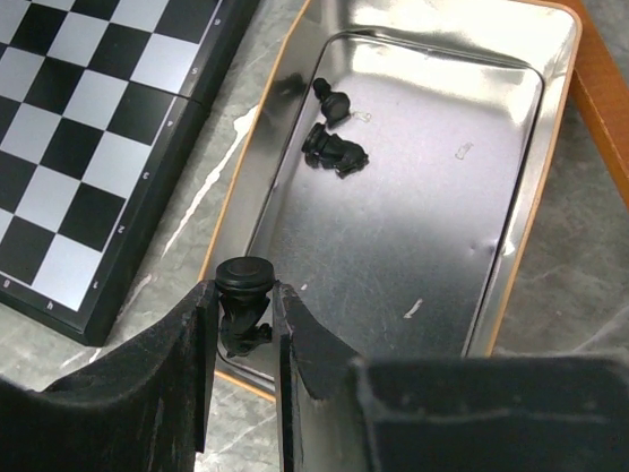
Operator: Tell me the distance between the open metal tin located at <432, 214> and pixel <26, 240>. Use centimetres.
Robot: 21.8 cm
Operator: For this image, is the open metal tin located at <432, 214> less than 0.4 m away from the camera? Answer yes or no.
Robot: yes
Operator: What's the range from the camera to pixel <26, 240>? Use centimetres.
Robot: 25.7 cm
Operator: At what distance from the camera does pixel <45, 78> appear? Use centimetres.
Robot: 28.0 cm
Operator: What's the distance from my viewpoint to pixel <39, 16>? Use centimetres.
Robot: 29.2 cm
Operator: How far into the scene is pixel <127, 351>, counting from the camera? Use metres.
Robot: 0.087 m
